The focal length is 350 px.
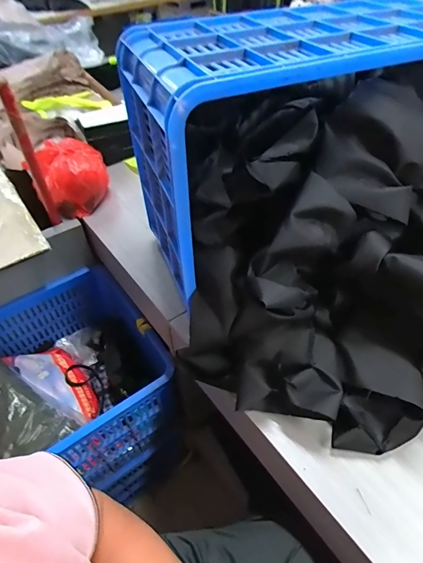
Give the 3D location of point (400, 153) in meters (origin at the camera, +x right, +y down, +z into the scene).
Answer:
(0.230, -0.156, 0.429)

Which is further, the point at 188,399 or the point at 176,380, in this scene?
the point at 188,399

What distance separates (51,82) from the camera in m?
1.248

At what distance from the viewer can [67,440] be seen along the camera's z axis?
0.653 m

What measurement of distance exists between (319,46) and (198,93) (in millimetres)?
238

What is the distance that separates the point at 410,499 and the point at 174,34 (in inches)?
29.14

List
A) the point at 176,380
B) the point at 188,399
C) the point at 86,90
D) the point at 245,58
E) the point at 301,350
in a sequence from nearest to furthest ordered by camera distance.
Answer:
the point at 245,58, the point at 301,350, the point at 176,380, the point at 188,399, the point at 86,90

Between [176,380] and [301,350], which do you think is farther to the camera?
[176,380]

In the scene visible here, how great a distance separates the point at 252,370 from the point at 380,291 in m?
0.206

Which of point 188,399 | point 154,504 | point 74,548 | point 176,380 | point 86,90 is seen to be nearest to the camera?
point 74,548

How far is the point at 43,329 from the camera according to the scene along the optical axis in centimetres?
95.6

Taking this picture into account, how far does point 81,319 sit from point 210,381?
1.926 feet

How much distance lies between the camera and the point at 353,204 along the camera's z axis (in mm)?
451

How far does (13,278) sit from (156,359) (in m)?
0.376

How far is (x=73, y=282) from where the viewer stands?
907 millimetres

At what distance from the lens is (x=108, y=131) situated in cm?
93.4

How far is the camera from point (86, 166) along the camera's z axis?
0.826 metres

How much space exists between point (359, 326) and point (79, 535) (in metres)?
0.431

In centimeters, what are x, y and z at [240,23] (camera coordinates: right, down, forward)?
(4.7, -41.4, 56.4)

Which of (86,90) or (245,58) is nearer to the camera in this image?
(245,58)

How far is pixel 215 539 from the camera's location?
52.4 centimetres

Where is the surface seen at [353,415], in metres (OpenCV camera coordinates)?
(0.197, 0.186, 0.487)

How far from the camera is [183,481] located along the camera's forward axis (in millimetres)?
1117
